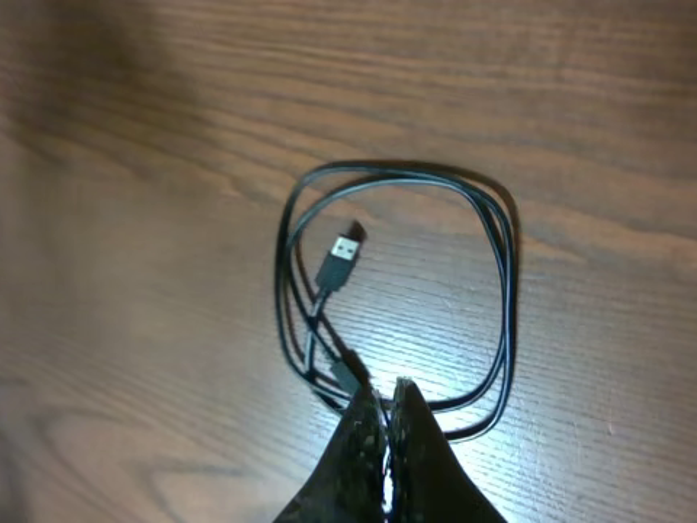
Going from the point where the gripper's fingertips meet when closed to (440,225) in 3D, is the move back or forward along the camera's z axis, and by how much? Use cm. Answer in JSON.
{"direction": "forward", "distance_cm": 15.5}

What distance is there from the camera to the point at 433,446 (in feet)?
0.219

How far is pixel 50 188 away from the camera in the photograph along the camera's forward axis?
360 mm

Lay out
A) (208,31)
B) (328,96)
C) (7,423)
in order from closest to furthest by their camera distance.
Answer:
(328,96) → (208,31) → (7,423)

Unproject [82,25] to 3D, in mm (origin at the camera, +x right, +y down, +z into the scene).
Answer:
(-182, -162, 330)

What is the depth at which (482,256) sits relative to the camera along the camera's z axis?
0.242m

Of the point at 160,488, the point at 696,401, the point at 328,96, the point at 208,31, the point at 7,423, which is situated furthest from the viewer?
the point at 7,423

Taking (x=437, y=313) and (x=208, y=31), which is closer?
(x=437, y=313)

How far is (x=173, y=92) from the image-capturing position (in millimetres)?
306

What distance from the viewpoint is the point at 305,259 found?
0.283m

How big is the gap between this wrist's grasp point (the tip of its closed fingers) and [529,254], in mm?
168

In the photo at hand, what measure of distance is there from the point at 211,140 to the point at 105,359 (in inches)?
7.33

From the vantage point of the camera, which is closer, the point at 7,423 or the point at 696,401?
the point at 696,401

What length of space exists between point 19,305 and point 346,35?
0.334m

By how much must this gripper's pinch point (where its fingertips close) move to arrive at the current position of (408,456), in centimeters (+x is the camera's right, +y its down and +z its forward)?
(0.3, -0.7, -3.0)

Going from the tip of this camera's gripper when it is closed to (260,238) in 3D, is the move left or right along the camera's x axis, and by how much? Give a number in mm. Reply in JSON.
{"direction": "left", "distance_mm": 59}

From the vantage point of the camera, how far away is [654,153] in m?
0.207

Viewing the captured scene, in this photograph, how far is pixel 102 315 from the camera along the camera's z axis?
35.5cm

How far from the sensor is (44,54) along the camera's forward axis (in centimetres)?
34.7

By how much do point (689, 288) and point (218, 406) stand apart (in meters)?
0.283

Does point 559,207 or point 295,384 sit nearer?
point 559,207

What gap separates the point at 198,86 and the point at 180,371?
0.189 meters

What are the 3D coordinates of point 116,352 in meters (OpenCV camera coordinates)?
(-0.169, 0.066, 0.354)

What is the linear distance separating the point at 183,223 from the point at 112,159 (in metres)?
0.073

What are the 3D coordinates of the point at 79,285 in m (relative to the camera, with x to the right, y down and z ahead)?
(-0.200, 0.018, 0.360)

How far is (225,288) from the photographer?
0.309 meters

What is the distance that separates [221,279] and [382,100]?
0.151 m
